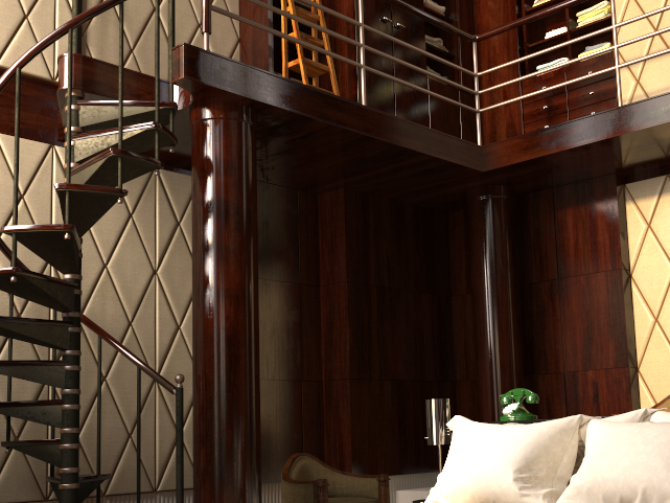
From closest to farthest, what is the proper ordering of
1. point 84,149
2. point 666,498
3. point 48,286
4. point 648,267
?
point 666,498, point 48,286, point 84,149, point 648,267

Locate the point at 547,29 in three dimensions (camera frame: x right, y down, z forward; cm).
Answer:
(156, -163, 681)

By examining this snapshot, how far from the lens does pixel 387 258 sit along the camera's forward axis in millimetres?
6123

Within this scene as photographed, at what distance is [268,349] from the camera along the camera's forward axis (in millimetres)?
5596

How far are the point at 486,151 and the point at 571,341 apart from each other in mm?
1324

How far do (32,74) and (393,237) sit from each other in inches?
97.2

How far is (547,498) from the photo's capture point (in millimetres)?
2586

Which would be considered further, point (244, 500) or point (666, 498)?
point (244, 500)

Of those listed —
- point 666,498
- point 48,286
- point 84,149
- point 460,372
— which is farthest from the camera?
point 460,372

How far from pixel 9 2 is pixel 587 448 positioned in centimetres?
370

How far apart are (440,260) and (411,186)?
78 cm

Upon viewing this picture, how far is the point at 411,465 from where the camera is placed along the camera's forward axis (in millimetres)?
5964

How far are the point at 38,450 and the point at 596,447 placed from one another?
2606mm

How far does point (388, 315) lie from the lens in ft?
19.8

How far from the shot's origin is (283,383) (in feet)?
18.5

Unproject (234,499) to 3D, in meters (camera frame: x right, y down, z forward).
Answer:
(-0.45, 1.10, 4.11)

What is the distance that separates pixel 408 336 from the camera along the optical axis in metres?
6.15

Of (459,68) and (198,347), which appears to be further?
(459,68)

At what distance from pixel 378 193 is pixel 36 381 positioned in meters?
2.78

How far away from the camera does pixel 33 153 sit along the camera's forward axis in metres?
4.76

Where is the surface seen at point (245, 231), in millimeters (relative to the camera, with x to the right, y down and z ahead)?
(-417, -91, 4389)

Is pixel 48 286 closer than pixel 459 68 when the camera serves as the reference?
Yes

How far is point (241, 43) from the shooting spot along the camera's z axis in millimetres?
5851
